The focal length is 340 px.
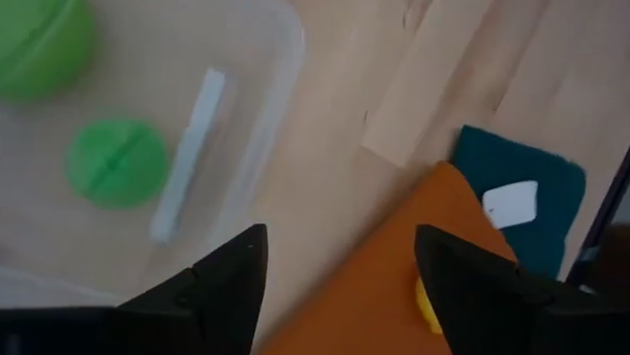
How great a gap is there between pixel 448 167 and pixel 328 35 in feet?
0.403

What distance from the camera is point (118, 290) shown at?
20.3 centimetres

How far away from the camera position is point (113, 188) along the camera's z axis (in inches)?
6.14

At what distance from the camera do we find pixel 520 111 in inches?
10.92

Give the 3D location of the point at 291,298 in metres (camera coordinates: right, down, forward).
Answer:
(-0.017, 0.086, 0.235)

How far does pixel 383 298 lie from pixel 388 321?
0.058ft

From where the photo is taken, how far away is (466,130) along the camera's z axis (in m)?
0.257

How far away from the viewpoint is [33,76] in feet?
0.523

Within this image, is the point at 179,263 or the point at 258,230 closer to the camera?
the point at 258,230

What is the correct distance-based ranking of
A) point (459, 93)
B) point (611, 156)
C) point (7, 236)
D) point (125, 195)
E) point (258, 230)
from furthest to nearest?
point (611, 156) → point (459, 93) → point (7, 236) → point (125, 195) → point (258, 230)

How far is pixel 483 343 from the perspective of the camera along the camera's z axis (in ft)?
0.236

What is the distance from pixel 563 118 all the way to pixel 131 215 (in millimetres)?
346

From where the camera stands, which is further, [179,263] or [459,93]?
[459,93]

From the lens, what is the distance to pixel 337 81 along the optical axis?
232mm

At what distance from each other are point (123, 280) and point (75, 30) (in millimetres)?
141

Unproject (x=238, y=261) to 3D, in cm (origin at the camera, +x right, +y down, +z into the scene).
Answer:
(-1.8, 2.0, 7.7)

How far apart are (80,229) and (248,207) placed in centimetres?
9.9

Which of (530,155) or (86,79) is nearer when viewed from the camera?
(86,79)

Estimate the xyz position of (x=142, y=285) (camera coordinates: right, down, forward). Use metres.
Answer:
(-0.108, 0.067, 0.205)

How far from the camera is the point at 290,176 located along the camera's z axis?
0.749ft

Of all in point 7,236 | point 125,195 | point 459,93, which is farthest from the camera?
point 459,93

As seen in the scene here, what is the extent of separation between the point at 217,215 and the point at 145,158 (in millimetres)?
63

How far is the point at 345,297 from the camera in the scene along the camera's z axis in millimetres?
227
